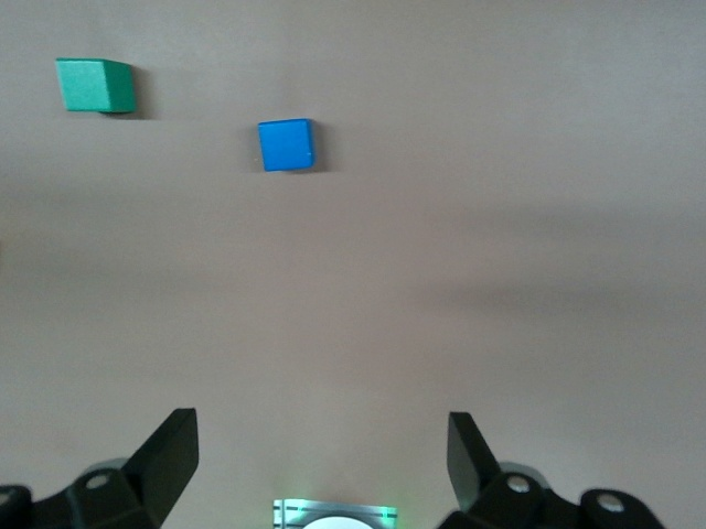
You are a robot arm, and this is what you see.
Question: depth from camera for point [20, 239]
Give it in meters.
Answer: 0.538 m.

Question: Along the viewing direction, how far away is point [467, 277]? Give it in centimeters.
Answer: 53.1 cm.

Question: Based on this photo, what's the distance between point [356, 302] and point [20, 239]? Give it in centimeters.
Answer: 43.6 cm.

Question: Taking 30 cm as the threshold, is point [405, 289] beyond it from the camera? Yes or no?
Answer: Yes.

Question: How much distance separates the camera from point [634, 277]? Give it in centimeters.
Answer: 52.2 cm.

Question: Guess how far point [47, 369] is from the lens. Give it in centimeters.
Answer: 60.1 cm.

